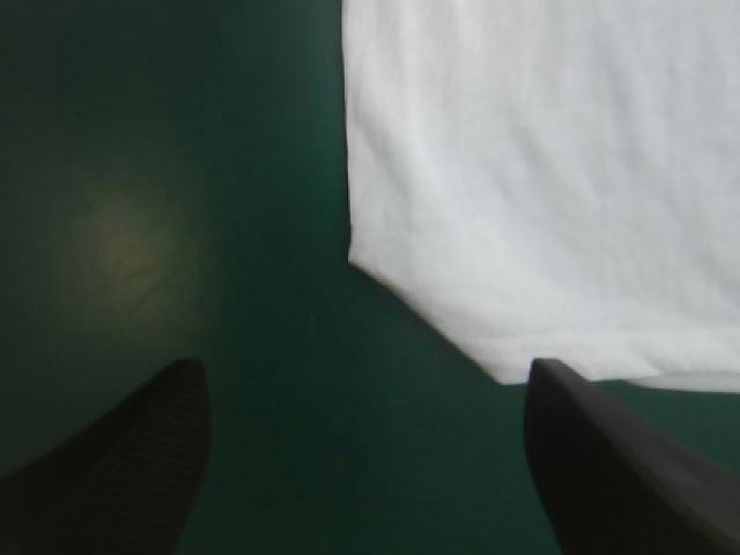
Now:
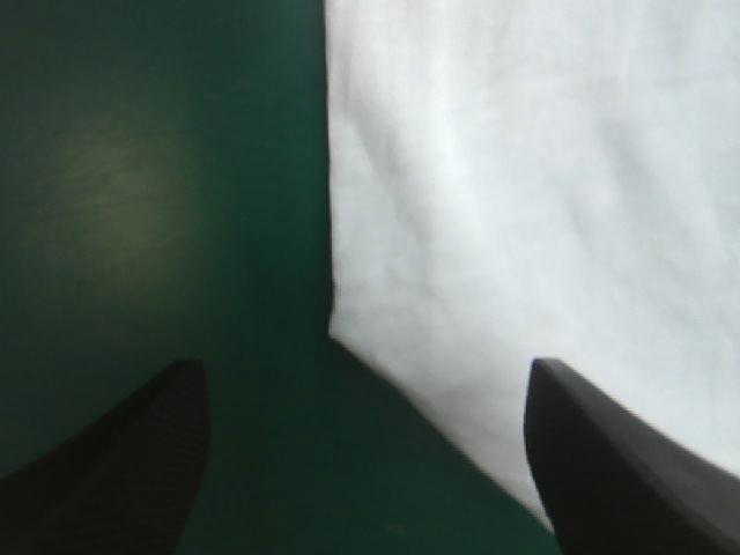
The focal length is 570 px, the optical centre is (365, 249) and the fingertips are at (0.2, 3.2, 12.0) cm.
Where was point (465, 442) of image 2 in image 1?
[437, 322]
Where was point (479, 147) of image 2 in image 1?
[438, 143]
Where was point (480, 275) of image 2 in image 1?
[443, 217]
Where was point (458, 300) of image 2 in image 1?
[430, 232]
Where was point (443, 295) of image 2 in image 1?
[420, 229]
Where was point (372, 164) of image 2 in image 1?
[373, 153]
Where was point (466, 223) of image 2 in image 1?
[433, 185]
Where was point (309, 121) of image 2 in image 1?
[334, 129]
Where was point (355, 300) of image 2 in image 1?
[364, 234]
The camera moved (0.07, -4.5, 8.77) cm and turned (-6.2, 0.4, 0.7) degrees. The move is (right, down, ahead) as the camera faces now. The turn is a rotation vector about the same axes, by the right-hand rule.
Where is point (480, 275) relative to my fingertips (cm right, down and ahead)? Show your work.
In image 1: (443, 217)
Lens distortion: small
With the camera's turn undone = (443, 217) rotated by (6.2, -0.4, -0.7) degrees = (439, 154)
Disparity in y = 154 - 275 = -121 px
Pixels from centre = 154 - 249 = -95 px
Depth = (focal length * move down - pixels from centre * move ahead) / disparity = (570 * (-4.5) - (-95) * 8.77) / (-121) = (-2565 - (-833.15)) / (-121) = -1731.85 / (-121) = 14.3 cm
Right of the camera = (x - centre x) * depth / focal length = (480 - 365) * 14.3 / 570 = 2.9 cm
Down from the camera = (y - centre y) * depth / focal length = (275 - 249) * 14.3 / 570 = 0.7 cm
Offset = (right, down, depth) - fingertips = (2.9, 0.7, 14.3) - (0.2, 3.2, 12.0) = (2.7, -2.5, 2.3) cm
Between the fingers? no
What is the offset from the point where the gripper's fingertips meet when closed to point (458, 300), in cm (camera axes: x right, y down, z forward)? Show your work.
In image 1: (430, 232)
Lens distortion: small
With the camera's turn undone = (430, 232) rotated by (6.2, -0.4, -0.7) degrees = (426, 169)
Disparity in y = 169 - 300 = -131 px
Pixels from centre = 169 - 249 = -80 px
Depth = (focal length * move down - pixels from centre * move ahead) / disparity = (570 * (-4.5) - (-80) * 8.77) / (-131) = (-2565 - (-701.6)) / (-131) = -1863.4 / (-131) = 14.2 cm
Right of the camera = (x - centre x) * depth / focal length = (458 - 365) * 14.2 / 570 = 2.3 cm
Down from the camera = (y - centre y) * depth / focal length = (300 - 249) * 14.2 / 570 = 1.3 cm
Offset = (right, down, depth) - fingertips = (2.3, 1.3, 14.2) - (0.2, 3.2, 12.0) = (2.1, -1.9, 2.2) cm
Between the fingers? no
